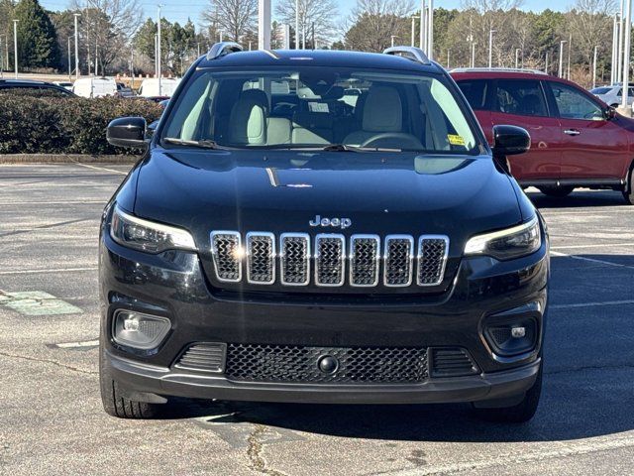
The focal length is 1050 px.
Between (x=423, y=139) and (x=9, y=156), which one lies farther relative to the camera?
(x=9, y=156)

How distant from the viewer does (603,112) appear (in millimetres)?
15156

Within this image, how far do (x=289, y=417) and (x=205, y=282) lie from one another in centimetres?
110

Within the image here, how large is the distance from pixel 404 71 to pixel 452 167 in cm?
129

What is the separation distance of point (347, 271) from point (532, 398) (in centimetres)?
124

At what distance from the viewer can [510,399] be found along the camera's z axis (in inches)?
187

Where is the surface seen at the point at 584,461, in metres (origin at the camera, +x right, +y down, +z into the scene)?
(1.17, 0.97, 4.59)

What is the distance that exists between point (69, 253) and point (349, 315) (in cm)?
642

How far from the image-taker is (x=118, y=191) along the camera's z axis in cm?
496

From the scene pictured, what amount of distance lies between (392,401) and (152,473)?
3.37 ft

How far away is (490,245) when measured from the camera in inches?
176

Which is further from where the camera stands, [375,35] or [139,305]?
[375,35]

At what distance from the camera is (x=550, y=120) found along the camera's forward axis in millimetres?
14711

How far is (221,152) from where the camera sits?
5418mm

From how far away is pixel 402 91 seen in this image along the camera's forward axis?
6191 millimetres

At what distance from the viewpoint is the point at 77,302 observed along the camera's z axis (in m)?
7.74

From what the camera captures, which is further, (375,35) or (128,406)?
(375,35)

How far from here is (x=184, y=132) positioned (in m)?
5.74

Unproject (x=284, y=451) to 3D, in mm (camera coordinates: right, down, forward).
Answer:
(-140, 931, 4602)

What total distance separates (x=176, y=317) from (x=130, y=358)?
0.32m

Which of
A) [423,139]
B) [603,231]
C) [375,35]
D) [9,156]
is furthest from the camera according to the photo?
[375,35]

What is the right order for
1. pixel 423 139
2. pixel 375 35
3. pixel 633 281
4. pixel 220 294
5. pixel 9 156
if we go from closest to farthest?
pixel 220 294 < pixel 423 139 < pixel 633 281 < pixel 9 156 < pixel 375 35

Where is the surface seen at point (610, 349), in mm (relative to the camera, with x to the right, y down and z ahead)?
(1853, 703, 6656)
